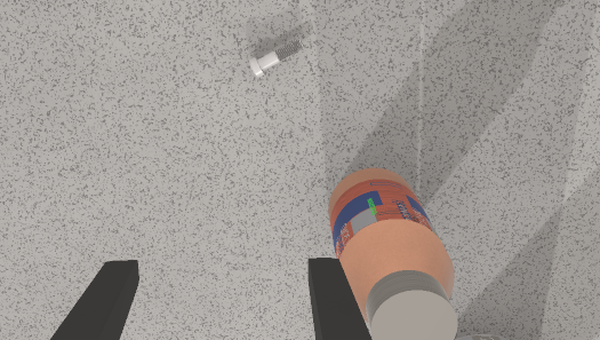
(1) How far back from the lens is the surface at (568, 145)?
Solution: 28.3 cm
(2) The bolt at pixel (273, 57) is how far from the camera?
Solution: 25.6 cm
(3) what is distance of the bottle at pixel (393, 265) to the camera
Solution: 21.2 cm
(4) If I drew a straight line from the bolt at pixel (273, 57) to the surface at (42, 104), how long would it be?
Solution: 11.7 cm
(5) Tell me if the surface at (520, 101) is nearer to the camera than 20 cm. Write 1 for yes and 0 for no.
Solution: 0
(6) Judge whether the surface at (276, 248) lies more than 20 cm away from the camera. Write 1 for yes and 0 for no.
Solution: 1
